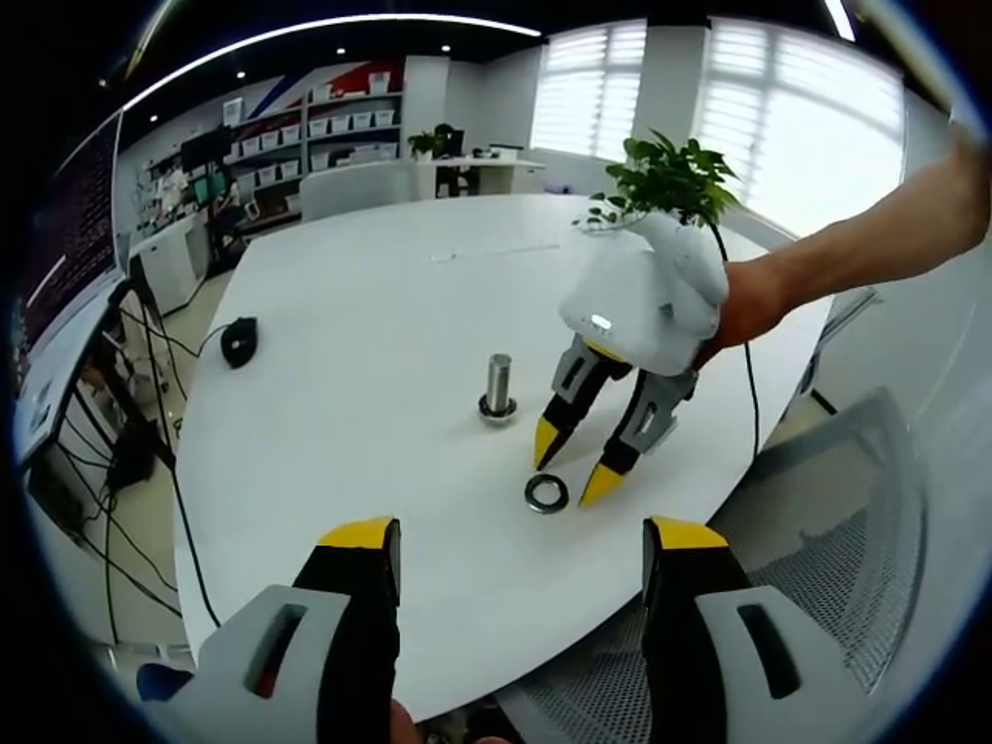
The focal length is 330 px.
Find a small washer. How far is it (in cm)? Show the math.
Pixel: (538, 479)
Endpoints: (526, 493), (568, 493)
Apparent span = 568 - 526 = 42 px
Real span ≈ 3.4 cm
Distance = focal length × real span / apparent span = 330 × 3.4 / 42 = 26.7 cm
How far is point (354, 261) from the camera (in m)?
0.572
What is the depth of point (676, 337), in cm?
13.8
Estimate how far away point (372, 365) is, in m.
0.350
